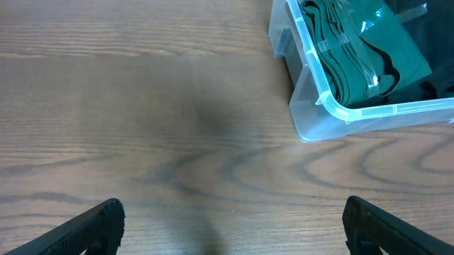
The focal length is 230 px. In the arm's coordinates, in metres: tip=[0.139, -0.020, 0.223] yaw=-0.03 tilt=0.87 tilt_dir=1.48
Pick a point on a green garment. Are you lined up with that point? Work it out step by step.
Green garment: at (362, 49)
Where the gripper would land, going straight down: (213, 222)
Error right in the picture ~ 0.171 m
Error up in the picture ~ 0.195 m
Picture right, in the arm's axes = (cos(yaw), sin(yaw)) = (cos(-0.03), sin(-0.03)) = (1.000, -0.030)
Picture up, in the arm's axes = (-sin(yaw), cos(yaw)) = (0.030, 1.000)
Move = error right * picture right + error up * picture up = 0.171 * (1.000, -0.030) + 0.195 * (0.030, 1.000) = (0.177, 0.190) m
Target = tip + move = (0.139, -0.020) + (0.177, 0.190) = (0.316, 0.170) m
Length of the move = sqrt(0.177**2 + 0.190**2) = 0.260 m
Lined up (within 0.02 m)? 0.260 >= 0.02, so no
